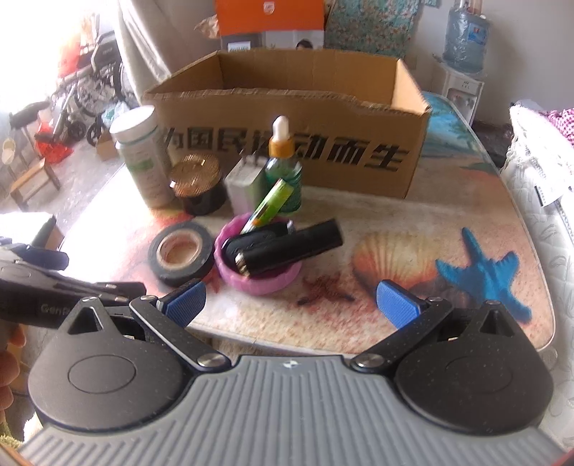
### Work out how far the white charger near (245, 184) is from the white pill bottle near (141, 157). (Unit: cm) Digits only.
11.9

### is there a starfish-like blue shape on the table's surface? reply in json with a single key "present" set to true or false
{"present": true}

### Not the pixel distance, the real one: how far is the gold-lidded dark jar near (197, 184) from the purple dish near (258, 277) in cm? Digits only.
11.8

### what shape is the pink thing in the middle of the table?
it's round, like a ring.

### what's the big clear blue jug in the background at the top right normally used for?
holding drinking water

